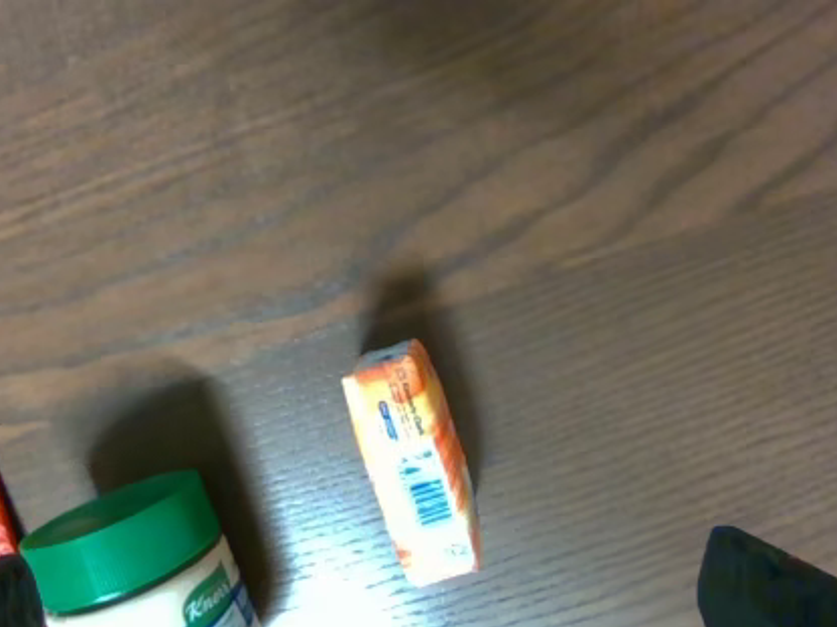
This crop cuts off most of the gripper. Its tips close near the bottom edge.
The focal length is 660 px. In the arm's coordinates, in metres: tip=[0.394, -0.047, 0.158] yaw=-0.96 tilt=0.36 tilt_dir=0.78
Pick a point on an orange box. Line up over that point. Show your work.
Orange box: pixel (402, 420)
Going straight down, the gripper lands at: (376, 443)
Offset right in the image: about 0.008 m
Offset up in the image: about 0.008 m
Image right, in the arm's axes = (cos(yaw), sin(yaw)) = (cos(-0.96), sin(-0.96)) = (0.574, -0.819)
Image up, in the arm's axes = (-sin(yaw), cos(yaw)) = (0.819, 0.574)
Move = offset right * image right + offset up * image up = 0.008 * (0.574, -0.819) + 0.008 * (0.819, 0.574) = (0.011, -0.002) m
New position = tip + move = (0.394, -0.047) + (0.011, -0.002) = (0.405, -0.049) m
Distance to move = sqrt(0.011^2 + (-0.002)^2) = 0.011 m
Lined up to begin with (within 0.02 m)? 0.011 < 0.02, so yes
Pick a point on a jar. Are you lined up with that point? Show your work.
Jar: pixel (150, 615)
Going straight down, the gripper lands at: (376, 443)
Offset right in the image: about -0.072 m
Offset up in the image: about -0.056 m
Image right, in the arm's axes = (cos(yaw), sin(yaw)) = (cos(-0.96), sin(-0.96)) = (0.574, -0.819)
Image up, in the arm's axes = (-sin(yaw), cos(yaw)) = (0.819, 0.574)
Move = offset right * image right + offset up * image up = -0.072 * (0.574, -0.819) + (-0.056) * (0.819, 0.574) = (-0.087, 0.027) m
New position = tip + move = (0.394, -0.047) + (-0.087, 0.027) = (0.307, -0.020) m
Distance to move = sqrt((-0.087)^2 + 0.027^2) = 0.091 m
Lined up (within 0.02 m)? 0.091 >= 0.02, so no
